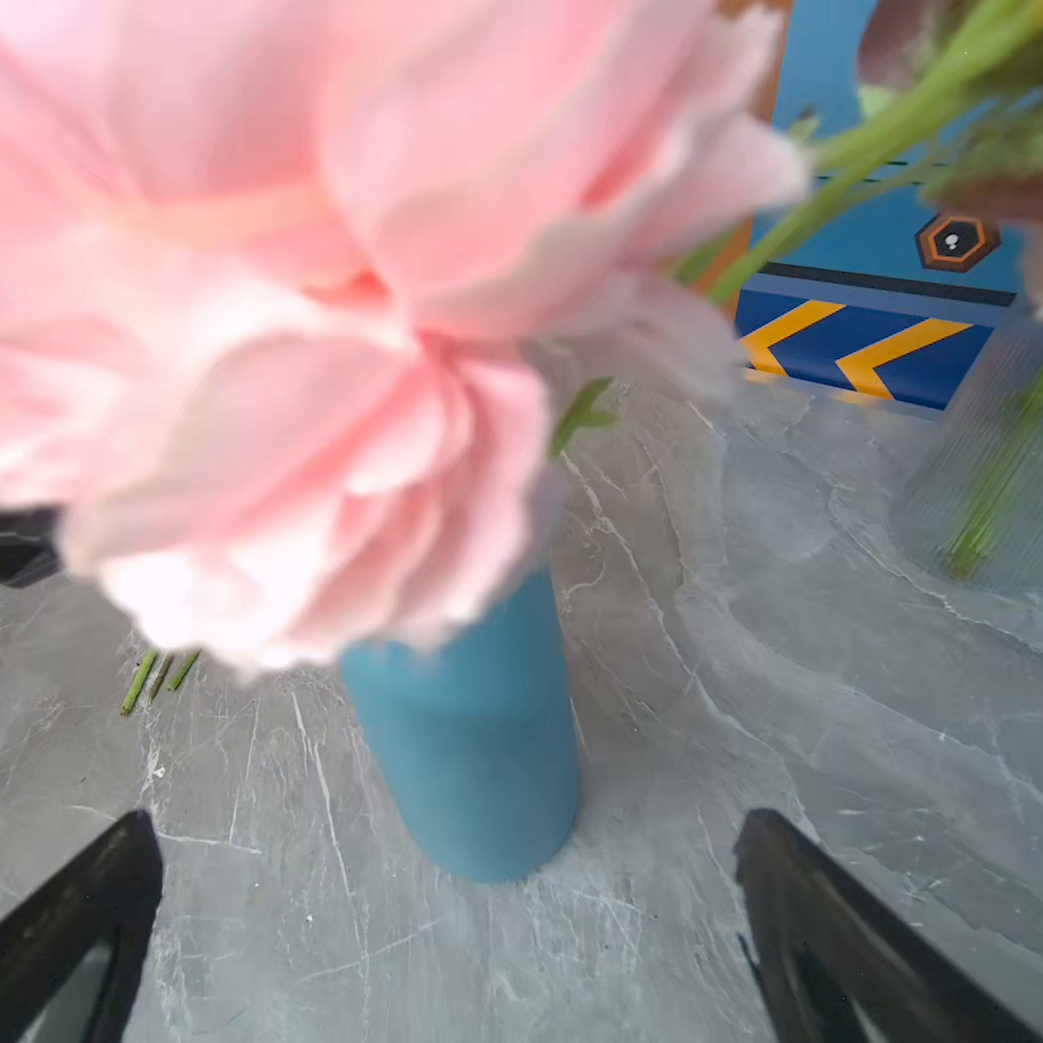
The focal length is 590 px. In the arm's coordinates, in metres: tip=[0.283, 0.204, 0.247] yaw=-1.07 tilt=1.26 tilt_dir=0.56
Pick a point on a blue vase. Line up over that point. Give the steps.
Blue vase: pixel (464, 711)
Going straight down, the gripper lands at: (538, 1026)
Error right in the image ≈ -0.005 m
Error up in the image ≈ 0.055 m
Image right, in the arm's axes = (cos(yaw), sin(yaw)) = (cos(-1.07), sin(-1.07)) = (0.480, -0.877)
Image up, in the arm's axes = (-sin(yaw), cos(yaw)) = (0.877, 0.480)
Move = error right * image right + error up * image up = -0.005 * (0.480, -0.877) + 0.055 * (0.877, 0.480) = (0.046, 0.031) m
Target = tip + move = (0.283, 0.204) + (0.046, 0.031) = (0.329, 0.235) m
Length of the move = sqrt(0.046^2 + 0.031^2) = 0.055 m
Already lined up (within 0.02 m)? 0.055 >= 0.02, so no
